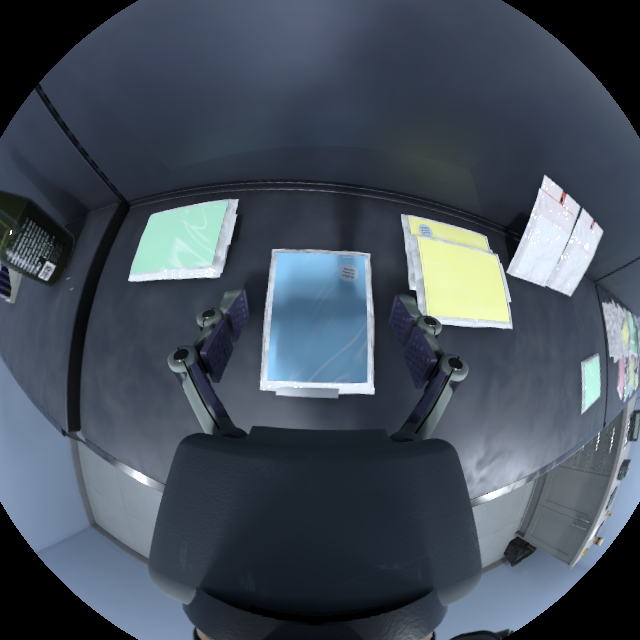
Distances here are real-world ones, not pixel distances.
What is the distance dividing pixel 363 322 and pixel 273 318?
0.067 meters

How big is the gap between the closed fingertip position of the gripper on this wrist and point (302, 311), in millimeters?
27

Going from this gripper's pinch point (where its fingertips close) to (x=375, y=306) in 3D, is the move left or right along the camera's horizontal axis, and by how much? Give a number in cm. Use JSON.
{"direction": "right", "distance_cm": 4.5}

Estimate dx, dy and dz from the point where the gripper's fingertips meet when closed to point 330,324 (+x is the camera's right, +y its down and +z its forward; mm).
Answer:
(8, 10, 22)

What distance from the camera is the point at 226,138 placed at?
0.140 m

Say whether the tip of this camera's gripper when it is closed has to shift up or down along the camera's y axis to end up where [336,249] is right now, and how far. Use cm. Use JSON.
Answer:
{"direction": "up", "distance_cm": 5.4}

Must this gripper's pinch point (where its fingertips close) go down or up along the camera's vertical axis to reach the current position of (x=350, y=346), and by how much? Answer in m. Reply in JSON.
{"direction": "down", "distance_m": 0.026}

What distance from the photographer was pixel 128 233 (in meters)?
0.190

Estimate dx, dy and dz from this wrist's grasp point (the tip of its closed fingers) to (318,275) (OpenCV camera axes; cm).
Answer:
(-0.1, -2.8, 3.1)

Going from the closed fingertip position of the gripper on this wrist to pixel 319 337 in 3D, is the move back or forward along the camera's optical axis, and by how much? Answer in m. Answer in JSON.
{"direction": "forward", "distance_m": 0.019}

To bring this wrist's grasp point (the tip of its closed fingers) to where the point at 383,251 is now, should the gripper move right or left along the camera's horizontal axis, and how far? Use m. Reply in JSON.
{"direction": "right", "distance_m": 0.057}

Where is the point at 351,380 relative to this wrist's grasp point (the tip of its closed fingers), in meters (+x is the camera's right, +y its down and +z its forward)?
(0.022, 0.050, 0.012)

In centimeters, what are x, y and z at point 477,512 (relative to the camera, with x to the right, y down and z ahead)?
(126.1, 154.1, 96.0)

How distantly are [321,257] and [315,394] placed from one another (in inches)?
4.19

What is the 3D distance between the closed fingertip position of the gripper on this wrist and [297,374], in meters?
0.050

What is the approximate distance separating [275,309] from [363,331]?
6.7 centimetres

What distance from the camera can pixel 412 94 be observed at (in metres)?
0.090

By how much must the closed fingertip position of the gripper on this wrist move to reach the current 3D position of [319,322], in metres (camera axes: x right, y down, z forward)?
(0.000, 0.009, 0.022)

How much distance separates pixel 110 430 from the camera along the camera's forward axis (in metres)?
0.135

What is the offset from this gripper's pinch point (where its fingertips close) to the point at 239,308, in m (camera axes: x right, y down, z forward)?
(-0.049, 0.000, -0.011)
